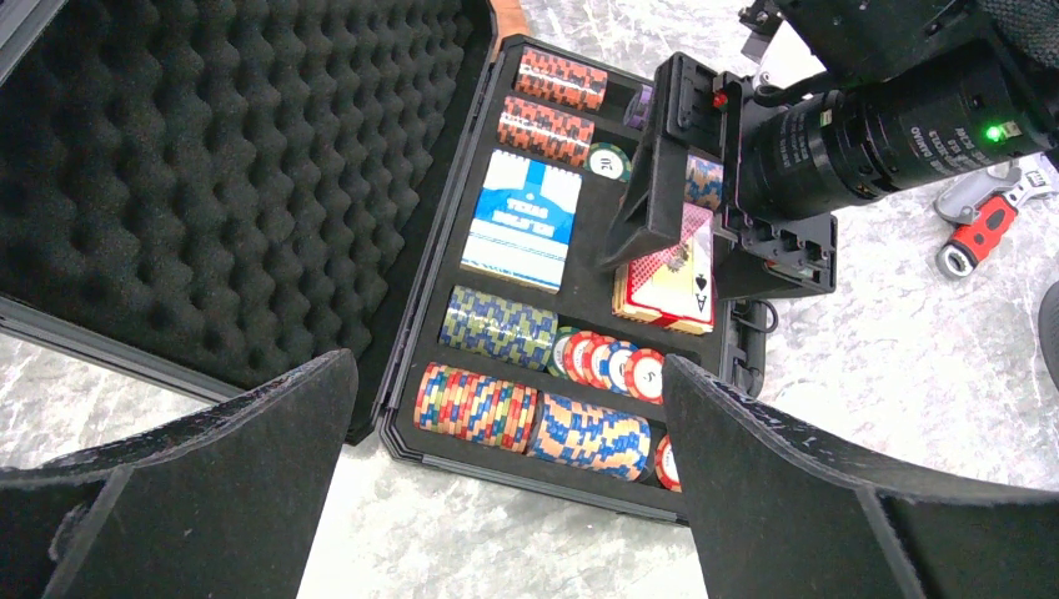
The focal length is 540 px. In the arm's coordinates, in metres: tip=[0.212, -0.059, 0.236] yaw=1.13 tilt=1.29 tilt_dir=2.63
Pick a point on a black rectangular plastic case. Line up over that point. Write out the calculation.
Black rectangular plastic case: pixel (247, 142)
Where the gripper would land: (446, 448)
Offset right in the picture ≈ -0.108 m
Offset up in the picture ≈ 0.121 m
Picture right, in the arm's axes = (cos(yaw), sin(yaw)) = (cos(1.13), sin(1.13)) = (0.427, 0.904)
Picture up, in the arm's axes = (-sin(yaw), cos(yaw)) = (-0.904, 0.427)
Move = offset right · picture right + offset up · picture up = -0.108 · (0.427, 0.904) + 0.121 · (-0.904, 0.427) = (-0.155, -0.046) m
Goal = tip + move = (0.212, -0.059) + (-0.155, -0.046) = (0.057, -0.105) m
Distance to move = √((-0.155)² + (-0.046)²) = 0.162 m
Lined up before the move (within 0.02 m)? 0.162 ≥ 0.02, so no
